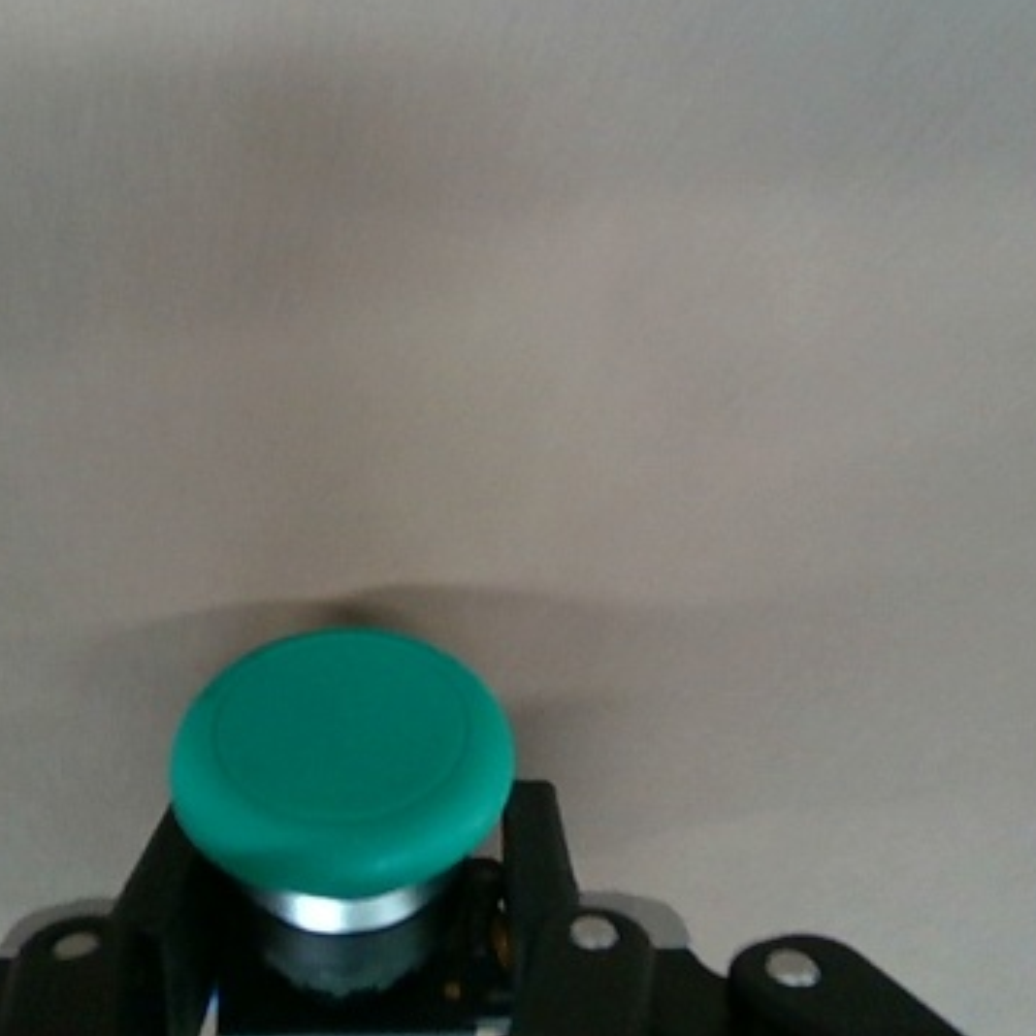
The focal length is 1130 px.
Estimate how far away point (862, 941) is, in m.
0.18
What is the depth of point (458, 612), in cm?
15.4
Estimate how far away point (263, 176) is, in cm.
13.0
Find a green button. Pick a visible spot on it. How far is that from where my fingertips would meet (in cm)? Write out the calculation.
Where the fingertips would meet: pixel (366, 846), depth ~ 16.4 cm
Green button: pixel (339, 766), depth ~ 13.6 cm
Ahead = object depth - fingertip depth = 13.6 - 16.4 = -2.8 cm
Right of the fingertips ~ -0.1 cm
Down from the fingertips ~ -2.0 cm
Total distance = sqrt(ahead**2 + right**2 + down**2) = sqrt((-2.8)**2 + (-0.1)**2 + (-2.0)**2) = 3.4 cm
